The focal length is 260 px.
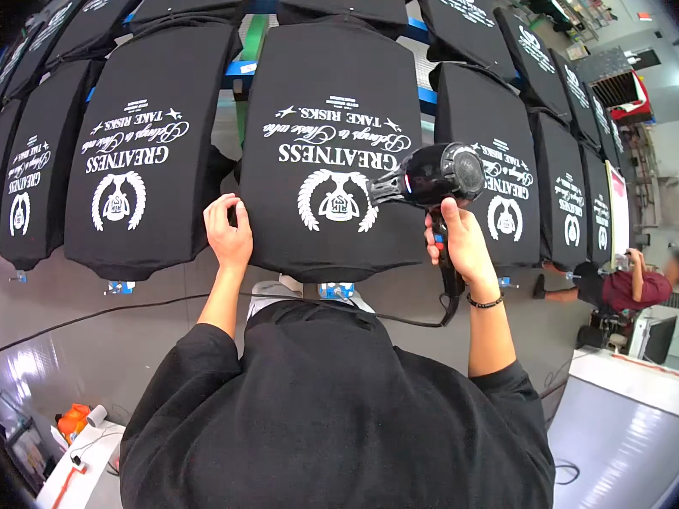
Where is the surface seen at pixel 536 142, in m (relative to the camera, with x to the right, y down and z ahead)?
(0.750, -0.435, 0.720)

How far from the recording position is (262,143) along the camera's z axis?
1.616ft

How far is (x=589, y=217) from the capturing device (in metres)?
0.852

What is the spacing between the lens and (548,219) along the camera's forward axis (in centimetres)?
73.8

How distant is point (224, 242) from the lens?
414 mm

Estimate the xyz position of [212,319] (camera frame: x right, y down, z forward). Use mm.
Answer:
(-211, 106, 388)

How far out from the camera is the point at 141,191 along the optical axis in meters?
0.427

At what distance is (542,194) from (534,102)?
0.421 meters

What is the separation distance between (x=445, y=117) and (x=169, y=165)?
70.7cm

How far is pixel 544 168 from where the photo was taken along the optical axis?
72.6 cm

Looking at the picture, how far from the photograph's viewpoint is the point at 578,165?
816mm

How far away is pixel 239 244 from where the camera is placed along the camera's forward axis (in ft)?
1.418

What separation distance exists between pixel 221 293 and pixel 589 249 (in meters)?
1.521

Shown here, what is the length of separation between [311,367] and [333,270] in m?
0.301

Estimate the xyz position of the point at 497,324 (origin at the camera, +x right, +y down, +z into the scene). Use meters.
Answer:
(0.213, 0.095, 0.297)

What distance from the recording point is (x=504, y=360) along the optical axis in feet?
0.981
